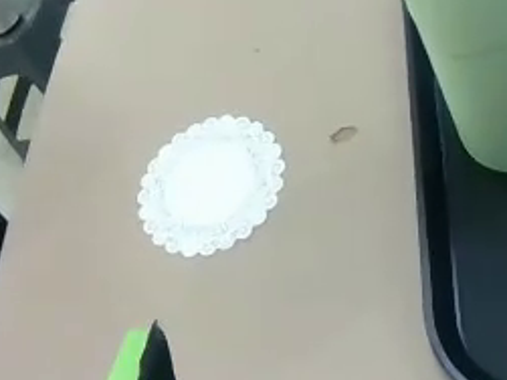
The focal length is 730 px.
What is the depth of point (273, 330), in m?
0.37
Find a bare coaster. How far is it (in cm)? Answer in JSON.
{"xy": [211, 186], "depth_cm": 43.8}
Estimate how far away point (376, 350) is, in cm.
34.8
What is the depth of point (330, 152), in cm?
43.0
